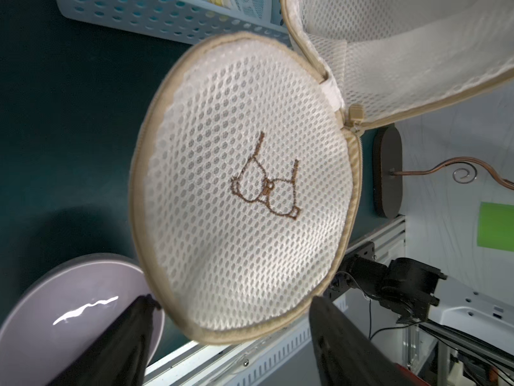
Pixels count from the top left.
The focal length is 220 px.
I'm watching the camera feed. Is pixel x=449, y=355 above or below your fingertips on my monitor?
below
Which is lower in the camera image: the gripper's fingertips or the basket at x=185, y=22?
the gripper's fingertips
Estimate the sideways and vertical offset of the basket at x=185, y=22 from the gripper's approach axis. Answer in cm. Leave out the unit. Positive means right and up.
-4.6, 12.7
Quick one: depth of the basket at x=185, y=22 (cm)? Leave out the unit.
21.4
